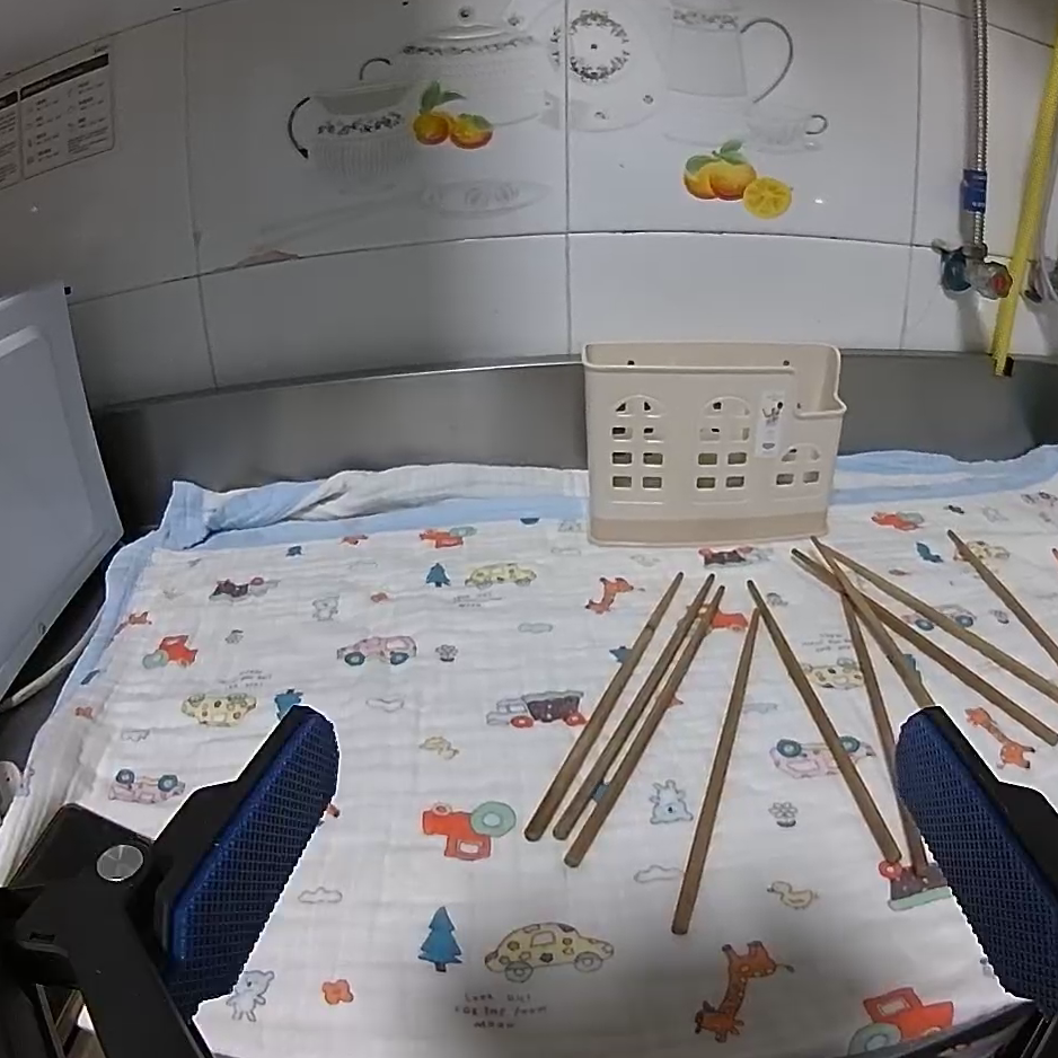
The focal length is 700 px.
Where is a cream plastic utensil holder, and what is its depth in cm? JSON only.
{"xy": [712, 442], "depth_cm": 49.4}
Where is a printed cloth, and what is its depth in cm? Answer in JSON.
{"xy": [442, 609], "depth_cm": 45.8}
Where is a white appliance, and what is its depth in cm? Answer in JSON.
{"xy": [29, 473], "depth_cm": 38.0}
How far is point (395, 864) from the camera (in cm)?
28.0
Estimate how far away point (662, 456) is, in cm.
50.0
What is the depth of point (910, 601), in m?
0.456
